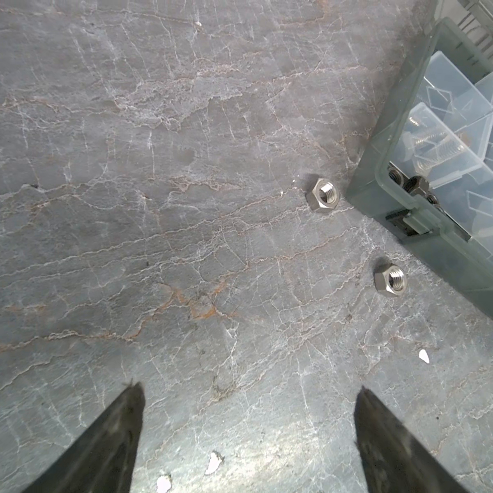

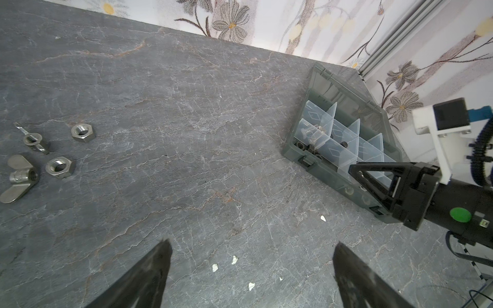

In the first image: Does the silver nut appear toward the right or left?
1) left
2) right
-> 2
